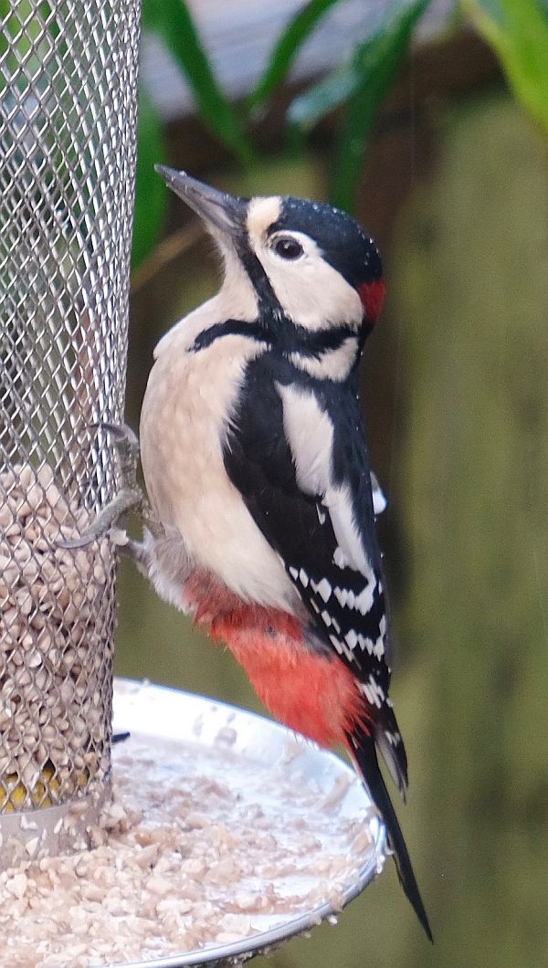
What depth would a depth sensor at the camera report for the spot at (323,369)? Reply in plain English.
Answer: Somewhere near 47.3 cm.
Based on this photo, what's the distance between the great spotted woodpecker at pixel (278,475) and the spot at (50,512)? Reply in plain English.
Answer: ~6.5 cm
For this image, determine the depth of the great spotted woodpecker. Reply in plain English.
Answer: It's 45.8 cm away.
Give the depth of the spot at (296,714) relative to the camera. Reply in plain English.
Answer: 48.2 cm, roughly.
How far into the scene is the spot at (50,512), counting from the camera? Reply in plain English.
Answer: 43.0 cm from the camera.
